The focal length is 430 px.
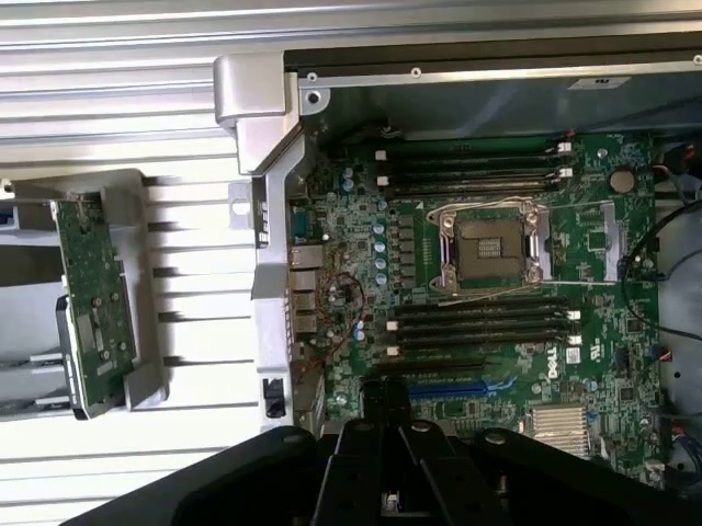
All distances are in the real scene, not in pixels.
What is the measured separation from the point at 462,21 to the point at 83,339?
1.269 ft

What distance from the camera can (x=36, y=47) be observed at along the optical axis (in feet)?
1.215

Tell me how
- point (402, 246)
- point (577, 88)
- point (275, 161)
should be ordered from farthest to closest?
point (402, 246)
point (577, 88)
point (275, 161)

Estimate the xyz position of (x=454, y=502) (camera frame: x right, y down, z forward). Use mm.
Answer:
(18, 41, 74)

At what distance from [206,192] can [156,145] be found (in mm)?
60

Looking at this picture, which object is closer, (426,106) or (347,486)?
(347,486)

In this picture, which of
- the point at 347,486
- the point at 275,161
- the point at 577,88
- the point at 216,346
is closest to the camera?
the point at 347,486

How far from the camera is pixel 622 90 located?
25.6 centimetres

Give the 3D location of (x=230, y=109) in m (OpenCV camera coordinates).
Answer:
(-0.058, -0.077, 0.208)

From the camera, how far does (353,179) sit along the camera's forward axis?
35.6 cm

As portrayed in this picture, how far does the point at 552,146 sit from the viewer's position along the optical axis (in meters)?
0.347

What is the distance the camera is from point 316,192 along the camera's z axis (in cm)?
35.7

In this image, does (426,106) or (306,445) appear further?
(426,106)

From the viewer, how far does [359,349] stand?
361 millimetres

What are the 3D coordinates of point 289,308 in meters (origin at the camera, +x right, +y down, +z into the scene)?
(-0.030, 0.020, 0.214)

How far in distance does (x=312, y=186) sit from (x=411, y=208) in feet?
0.277

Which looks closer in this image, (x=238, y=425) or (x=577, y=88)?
(x=577, y=88)

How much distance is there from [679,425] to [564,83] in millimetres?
312

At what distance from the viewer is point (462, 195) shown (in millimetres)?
356

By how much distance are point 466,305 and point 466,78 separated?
199mm

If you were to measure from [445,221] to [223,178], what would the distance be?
192 mm

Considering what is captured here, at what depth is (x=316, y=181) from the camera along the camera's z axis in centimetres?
35.7

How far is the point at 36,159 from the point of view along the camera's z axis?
37.3cm
